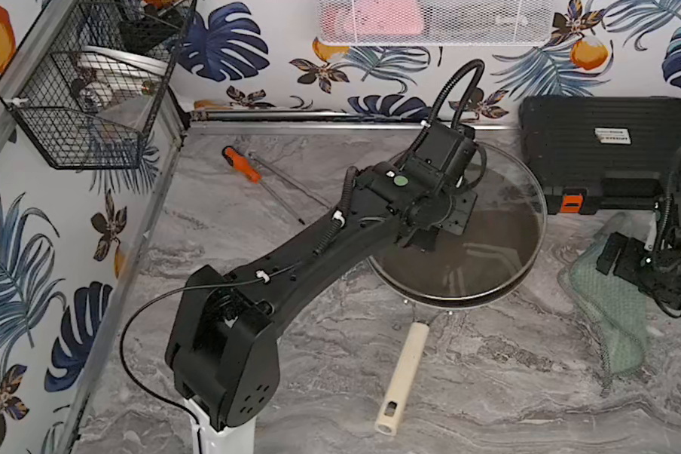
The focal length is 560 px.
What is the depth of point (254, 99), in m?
1.27
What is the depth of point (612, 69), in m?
1.16
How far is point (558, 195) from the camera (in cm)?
105.0
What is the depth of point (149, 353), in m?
0.92
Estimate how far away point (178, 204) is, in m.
1.12
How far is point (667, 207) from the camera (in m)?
0.75
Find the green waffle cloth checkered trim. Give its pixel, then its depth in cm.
(616, 309), 94.4 cm
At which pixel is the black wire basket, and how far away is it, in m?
(86, 87), 0.852 m
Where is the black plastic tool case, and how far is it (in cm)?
(595, 152), 111.3 cm
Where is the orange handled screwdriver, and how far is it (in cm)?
(230, 154), 116.1 cm
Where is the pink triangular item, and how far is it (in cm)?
(387, 6), 93.4 cm
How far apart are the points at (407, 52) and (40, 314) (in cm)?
76.4
